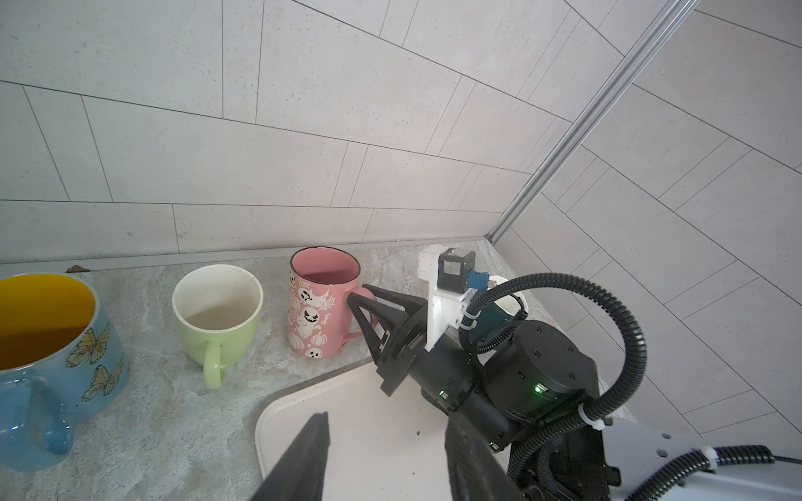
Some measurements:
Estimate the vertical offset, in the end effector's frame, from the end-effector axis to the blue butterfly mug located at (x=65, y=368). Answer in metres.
down 0.074 metres

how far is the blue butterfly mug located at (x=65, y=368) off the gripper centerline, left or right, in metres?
left 0.247 metres

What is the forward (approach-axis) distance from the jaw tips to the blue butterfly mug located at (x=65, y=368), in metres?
0.102 metres

